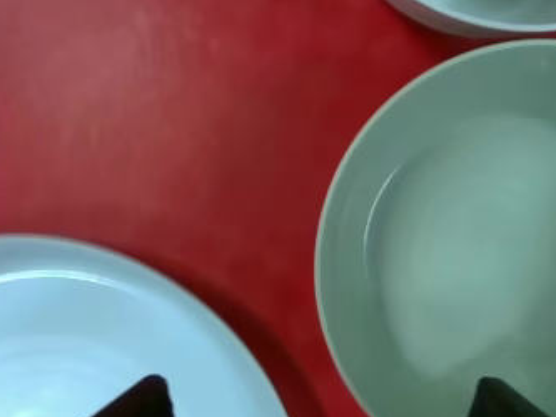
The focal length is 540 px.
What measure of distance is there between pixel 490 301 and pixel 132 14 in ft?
0.524

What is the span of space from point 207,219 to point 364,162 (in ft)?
0.203

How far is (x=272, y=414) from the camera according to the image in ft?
0.612

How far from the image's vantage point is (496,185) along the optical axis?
0.595 ft

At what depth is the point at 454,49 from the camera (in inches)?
7.18

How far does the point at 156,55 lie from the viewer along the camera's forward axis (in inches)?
7.57

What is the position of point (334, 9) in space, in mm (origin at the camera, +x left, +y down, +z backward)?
(-20, -69, -186)

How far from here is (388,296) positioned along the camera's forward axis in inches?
7.29

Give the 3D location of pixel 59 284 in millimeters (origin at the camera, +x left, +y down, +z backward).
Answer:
(75, 26, -194)

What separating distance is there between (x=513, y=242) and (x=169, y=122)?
127 mm

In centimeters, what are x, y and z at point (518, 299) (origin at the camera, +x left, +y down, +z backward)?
(-8.4, 3.2, -18.2)

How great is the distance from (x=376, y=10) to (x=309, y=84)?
0.113 ft

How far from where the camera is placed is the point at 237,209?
191 millimetres

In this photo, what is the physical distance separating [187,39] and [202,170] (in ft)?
0.152

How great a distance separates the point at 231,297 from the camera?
0.630 feet

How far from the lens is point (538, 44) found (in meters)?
0.134

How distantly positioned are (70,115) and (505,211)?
15.5 cm

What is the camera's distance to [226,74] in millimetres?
190
